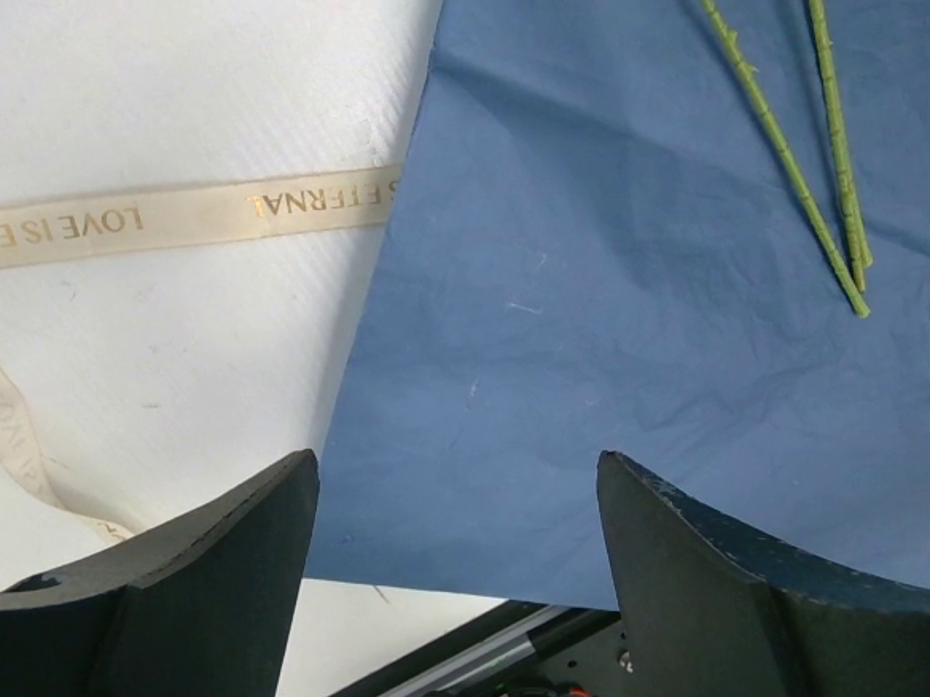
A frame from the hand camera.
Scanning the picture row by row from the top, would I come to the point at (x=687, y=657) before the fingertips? no
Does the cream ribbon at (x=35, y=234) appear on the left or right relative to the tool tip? left
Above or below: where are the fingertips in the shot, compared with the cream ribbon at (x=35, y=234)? below
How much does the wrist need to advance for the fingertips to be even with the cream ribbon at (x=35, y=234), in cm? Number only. 13.8
